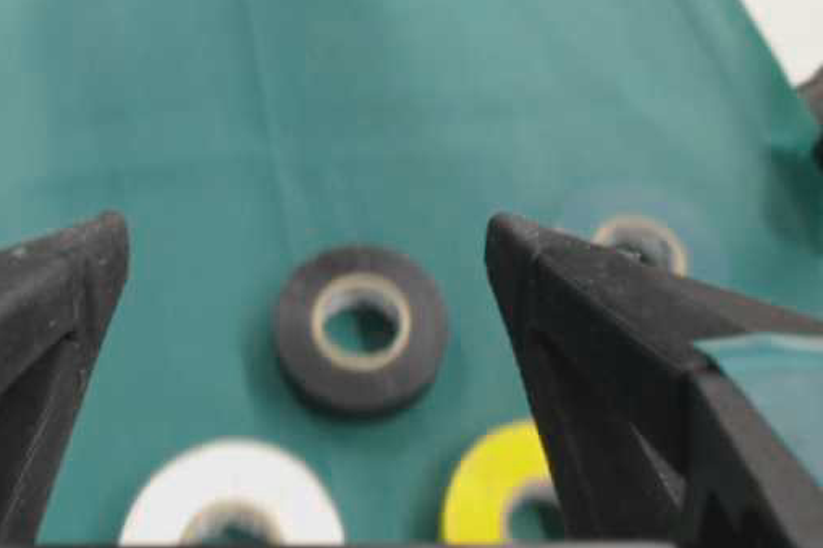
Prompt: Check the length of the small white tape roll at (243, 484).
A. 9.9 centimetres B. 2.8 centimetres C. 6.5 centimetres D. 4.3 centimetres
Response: C

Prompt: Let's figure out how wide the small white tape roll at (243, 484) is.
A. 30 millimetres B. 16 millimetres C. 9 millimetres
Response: A

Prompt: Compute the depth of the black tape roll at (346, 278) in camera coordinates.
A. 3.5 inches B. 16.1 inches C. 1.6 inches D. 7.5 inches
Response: B

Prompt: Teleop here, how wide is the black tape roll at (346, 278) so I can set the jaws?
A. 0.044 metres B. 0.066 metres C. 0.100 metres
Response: B

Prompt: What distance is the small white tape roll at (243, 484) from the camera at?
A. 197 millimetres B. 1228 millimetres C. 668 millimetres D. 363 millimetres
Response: D

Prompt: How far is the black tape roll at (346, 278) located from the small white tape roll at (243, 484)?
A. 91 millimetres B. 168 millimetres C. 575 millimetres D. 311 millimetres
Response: A

